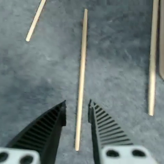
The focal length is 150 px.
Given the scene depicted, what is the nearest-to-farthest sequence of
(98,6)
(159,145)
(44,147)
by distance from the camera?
(44,147), (159,145), (98,6)

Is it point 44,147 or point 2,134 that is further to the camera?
point 2,134

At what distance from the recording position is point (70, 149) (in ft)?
0.678

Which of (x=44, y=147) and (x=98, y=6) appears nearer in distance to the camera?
(x=44, y=147)

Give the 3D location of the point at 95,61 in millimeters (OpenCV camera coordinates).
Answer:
(19, -28, 210)

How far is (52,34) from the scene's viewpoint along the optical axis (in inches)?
9.07

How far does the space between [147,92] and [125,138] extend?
0.397 ft

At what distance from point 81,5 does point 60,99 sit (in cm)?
13.8

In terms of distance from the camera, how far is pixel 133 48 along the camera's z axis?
20.0 cm

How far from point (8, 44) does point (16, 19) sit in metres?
0.043

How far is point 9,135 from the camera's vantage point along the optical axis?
0.231 metres

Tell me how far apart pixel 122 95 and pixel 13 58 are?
176 millimetres

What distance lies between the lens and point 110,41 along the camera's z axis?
0.208 m

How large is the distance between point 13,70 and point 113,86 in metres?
0.157

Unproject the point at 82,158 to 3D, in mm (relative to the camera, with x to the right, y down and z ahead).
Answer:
(1, 99, 202)

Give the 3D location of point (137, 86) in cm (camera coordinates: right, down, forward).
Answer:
(6.9, 0.6, 19.4)

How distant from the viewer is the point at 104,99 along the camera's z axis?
0.202 metres

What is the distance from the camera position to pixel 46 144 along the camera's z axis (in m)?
0.085

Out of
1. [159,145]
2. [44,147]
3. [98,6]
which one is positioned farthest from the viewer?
[98,6]

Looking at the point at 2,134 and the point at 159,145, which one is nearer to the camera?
the point at 159,145

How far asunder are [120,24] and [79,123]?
0.463ft

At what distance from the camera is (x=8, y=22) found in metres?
0.252

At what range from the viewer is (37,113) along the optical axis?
0.732 ft
